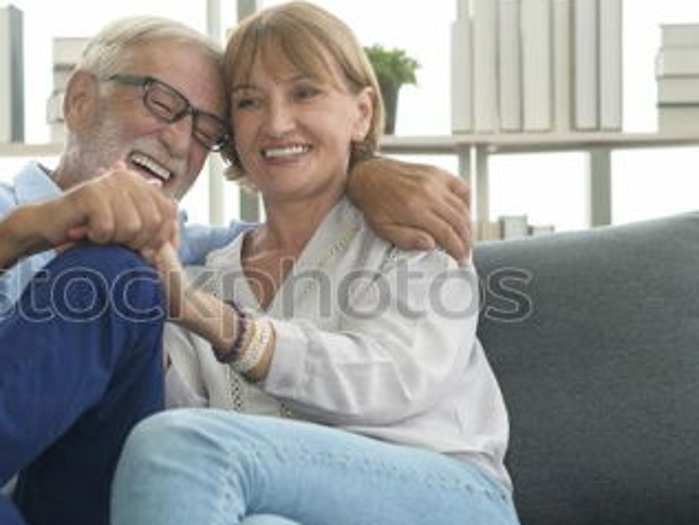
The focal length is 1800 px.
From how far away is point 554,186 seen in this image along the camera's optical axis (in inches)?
174

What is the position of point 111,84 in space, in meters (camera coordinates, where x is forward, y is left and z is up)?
(2.10, 0.28, 0.21)

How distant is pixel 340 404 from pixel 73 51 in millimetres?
2250

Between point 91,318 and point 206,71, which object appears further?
point 206,71

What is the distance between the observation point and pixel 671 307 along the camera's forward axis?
2157 millimetres

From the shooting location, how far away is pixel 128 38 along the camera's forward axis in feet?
6.93

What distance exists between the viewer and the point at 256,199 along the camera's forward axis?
4.24 meters

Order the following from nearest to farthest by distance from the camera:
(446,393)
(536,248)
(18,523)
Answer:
(18,523)
(446,393)
(536,248)

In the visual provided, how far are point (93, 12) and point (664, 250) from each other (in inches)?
99.3

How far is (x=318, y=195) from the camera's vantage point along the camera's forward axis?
6.69ft

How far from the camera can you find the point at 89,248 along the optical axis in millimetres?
1722

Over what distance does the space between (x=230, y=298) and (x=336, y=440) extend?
382 mm

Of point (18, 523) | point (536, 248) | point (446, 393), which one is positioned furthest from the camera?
point (536, 248)

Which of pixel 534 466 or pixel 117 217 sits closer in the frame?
pixel 117 217

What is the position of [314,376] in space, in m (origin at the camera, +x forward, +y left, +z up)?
(1.78, 0.03, -0.11)

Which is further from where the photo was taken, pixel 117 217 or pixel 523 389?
pixel 523 389

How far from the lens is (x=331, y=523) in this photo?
5.29 feet

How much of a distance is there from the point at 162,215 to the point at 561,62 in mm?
2298

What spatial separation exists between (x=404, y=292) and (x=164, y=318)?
0.28m

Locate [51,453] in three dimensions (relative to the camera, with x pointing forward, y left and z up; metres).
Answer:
(1.72, 0.29, -0.18)

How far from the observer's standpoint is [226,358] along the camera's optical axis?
179cm

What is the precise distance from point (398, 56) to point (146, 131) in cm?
180

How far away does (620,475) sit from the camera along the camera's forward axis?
2.10 meters
